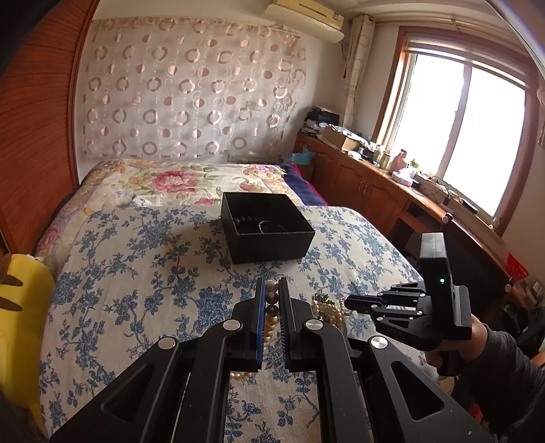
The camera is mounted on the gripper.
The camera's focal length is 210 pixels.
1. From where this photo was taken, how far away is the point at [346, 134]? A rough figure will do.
1647mm.
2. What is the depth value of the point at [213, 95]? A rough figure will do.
1646mm.
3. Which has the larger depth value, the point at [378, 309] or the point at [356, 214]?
The point at [356, 214].
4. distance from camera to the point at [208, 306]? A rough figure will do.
243mm.
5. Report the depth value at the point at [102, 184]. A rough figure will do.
825mm.
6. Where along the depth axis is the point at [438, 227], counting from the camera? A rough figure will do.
1020mm.
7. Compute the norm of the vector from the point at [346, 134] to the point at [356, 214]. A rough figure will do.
1419mm.
